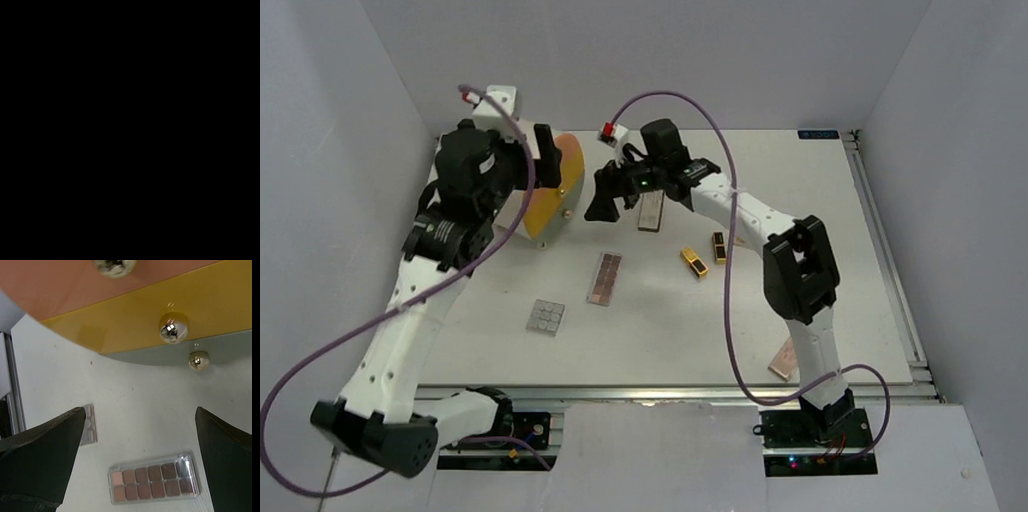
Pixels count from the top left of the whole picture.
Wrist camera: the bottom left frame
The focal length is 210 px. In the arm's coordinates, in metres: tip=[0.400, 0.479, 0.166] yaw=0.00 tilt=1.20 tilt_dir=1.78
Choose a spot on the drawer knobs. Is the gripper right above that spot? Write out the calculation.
Drawer knobs: pixel (173, 328)
Spot straight below the gripper: (193, 426)
Error right in the image ~ 0.029 m, ignoring height (the point only appears left of the landing spot because of the viewpoint)
Error up in the image ~ 0.057 m
Image right, in the arm's axes = (cos(yaw), sin(yaw)) = (cos(0.00), sin(0.00)) = (1.000, 0.000)
Image up, in the arm's axes = (-sin(yaw), cos(yaw)) = (0.000, 1.000)
Move = error right * image right + error up * image up = 0.029 * (1.000, 0.000) + 0.057 * (0.000, 1.000) = (0.029, 0.057) m
Goal = tip + move = (0.400, 0.479) + (0.029, 0.057) = (0.429, 0.536) m
Length of the move = sqrt(0.029**2 + 0.057**2) = 0.064 m
Lined up (within 0.02 m)? 0.064 >= 0.02, so no
